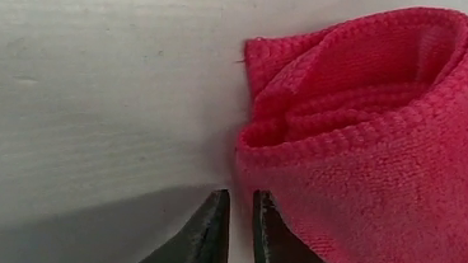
Compute the distance from the fingertips to the pink towel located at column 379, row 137. [metres]
Answer: 0.046
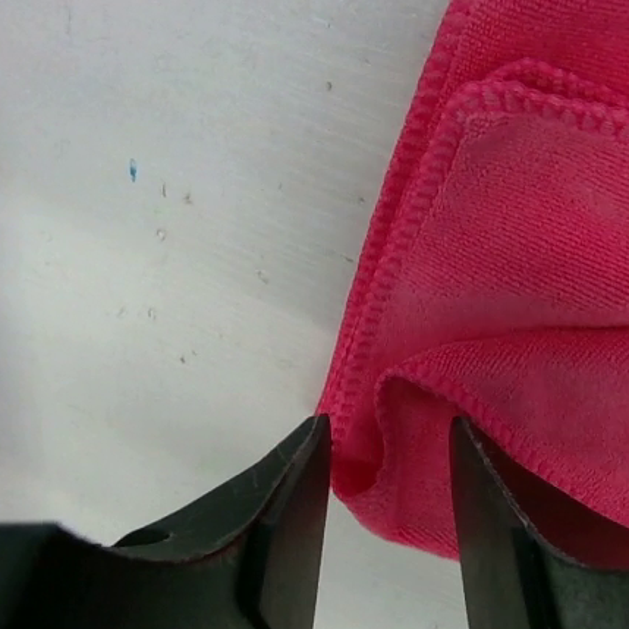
Compute the distance from the fingertips to the pink towel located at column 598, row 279. [metres]
Answer: 0.062
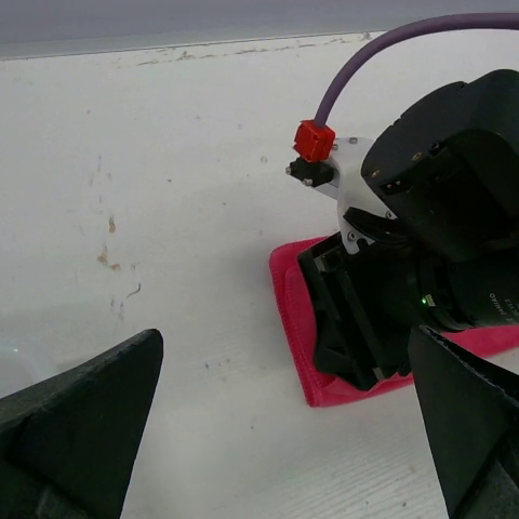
Compute the distance from the fingertips to the pink towel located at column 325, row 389. [metres]
Answer: 0.219
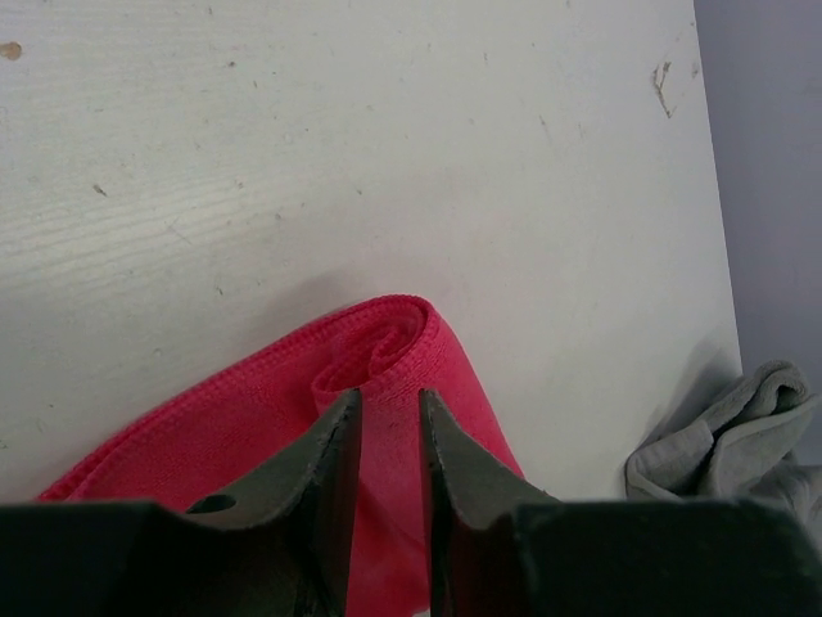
Compute the distance from the fingertips to the grey towel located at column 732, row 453. [metres]
Answer: 0.397
